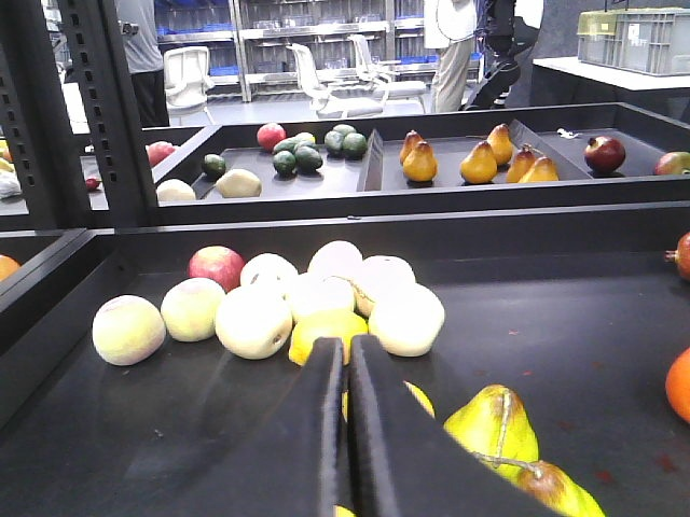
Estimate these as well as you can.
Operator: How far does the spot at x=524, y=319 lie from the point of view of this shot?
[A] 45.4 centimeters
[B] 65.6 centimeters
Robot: B
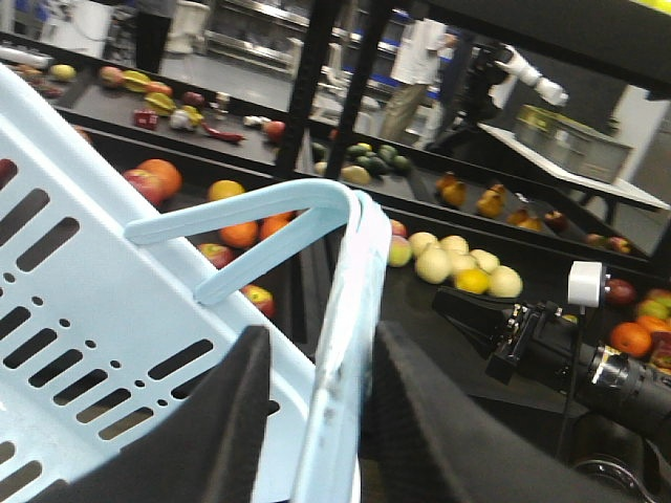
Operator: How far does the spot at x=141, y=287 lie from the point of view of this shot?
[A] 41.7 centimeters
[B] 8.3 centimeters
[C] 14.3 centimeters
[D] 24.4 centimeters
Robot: D
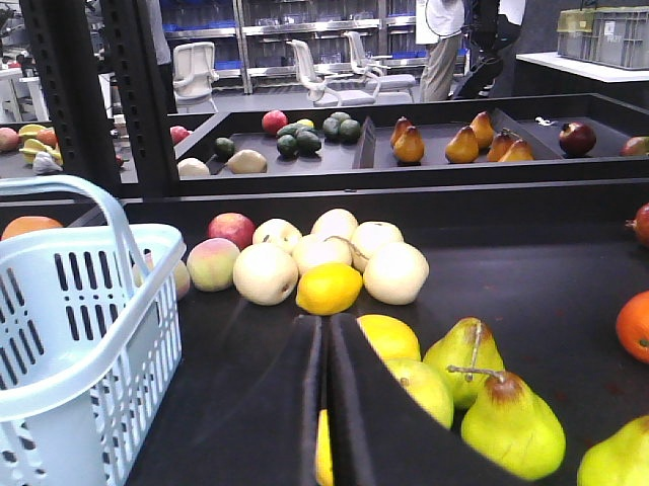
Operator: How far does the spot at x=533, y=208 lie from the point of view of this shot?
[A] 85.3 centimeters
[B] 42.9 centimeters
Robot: A
